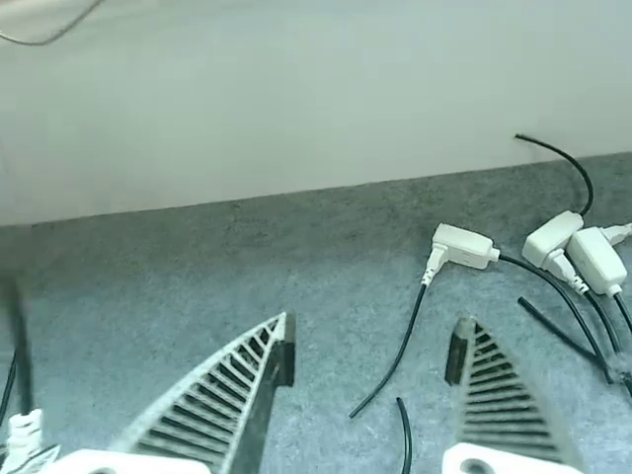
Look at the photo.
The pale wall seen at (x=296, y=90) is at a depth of 39.8 cm.
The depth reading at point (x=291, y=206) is 49.9 cm.
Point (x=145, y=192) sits 53.4 cm from the camera.
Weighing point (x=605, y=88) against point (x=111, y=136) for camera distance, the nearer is point (x=605, y=88).
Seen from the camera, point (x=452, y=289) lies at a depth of 39.5 cm.
